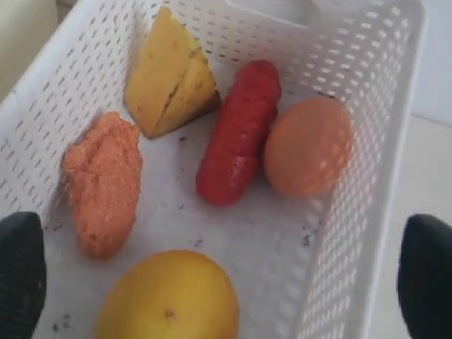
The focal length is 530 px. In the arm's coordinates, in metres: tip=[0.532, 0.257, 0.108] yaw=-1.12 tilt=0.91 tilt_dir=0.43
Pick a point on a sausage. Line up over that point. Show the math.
Sausage: at (239, 131)
Spot straight below the gripper: (205, 320)
Error right in the picture ≈ 0.015 m
Error up in the picture ≈ 0.093 m
Picture right, in the arm's axes = (cos(yaw), sin(yaw)) = (cos(-1.12), sin(-1.12)) = (0.436, -0.900)
Picture up, in the arm's axes = (-sin(yaw), cos(yaw)) = (0.900, 0.436)
Move = error right × picture right + error up × picture up = 0.015 × (0.436, -0.900) + 0.093 × (0.900, 0.436) = (0.090, 0.027) m
Goal = tip + move = (0.532, 0.257) + (0.090, 0.027) = (0.622, 0.284) m
Distance to move = √(0.090² + 0.027²) = 0.094 m
Lined up before moving (within 0.02 m)? 0.094 ≥ 0.02, so no
